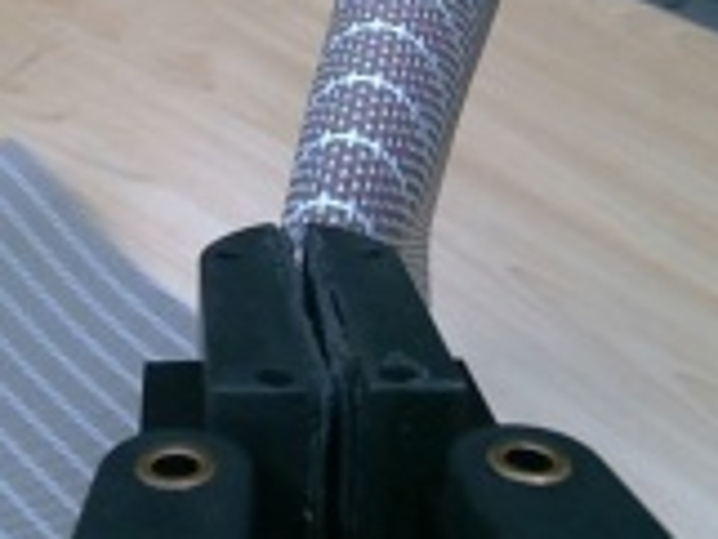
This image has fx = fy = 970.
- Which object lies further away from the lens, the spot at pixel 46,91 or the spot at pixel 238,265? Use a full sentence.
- Comparing how far the spot at pixel 46,91 and the spot at pixel 238,265 are from the camera, the farther is the spot at pixel 46,91.
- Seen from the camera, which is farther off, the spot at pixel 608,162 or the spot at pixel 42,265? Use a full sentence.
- For the spot at pixel 608,162 versus the spot at pixel 42,265, the deeper object is the spot at pixel 608,162.
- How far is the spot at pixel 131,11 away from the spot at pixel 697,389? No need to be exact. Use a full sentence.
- Measured point to point, the spot at pixel 131,11 and the spot at pixel 697,389 are 13in apart.
